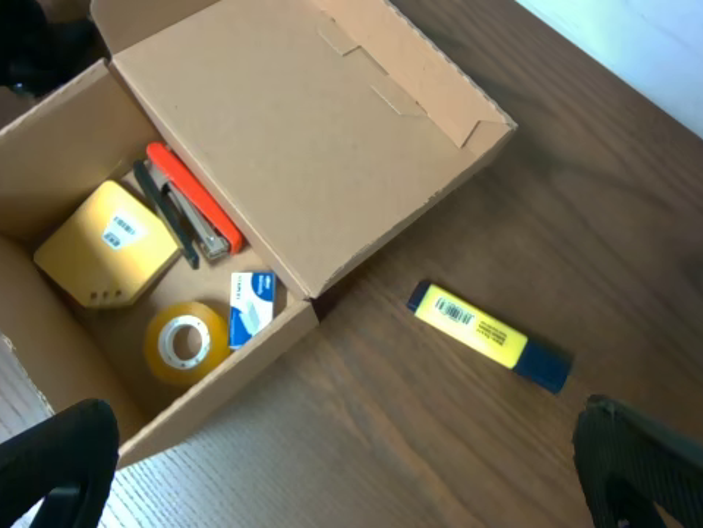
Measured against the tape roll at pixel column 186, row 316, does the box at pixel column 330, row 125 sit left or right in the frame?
right
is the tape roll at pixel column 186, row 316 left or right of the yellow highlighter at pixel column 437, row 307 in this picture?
left
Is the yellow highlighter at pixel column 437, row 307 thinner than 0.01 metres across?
no
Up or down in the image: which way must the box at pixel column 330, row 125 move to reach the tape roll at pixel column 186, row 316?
down
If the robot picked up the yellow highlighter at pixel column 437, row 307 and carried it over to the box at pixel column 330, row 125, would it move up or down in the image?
up
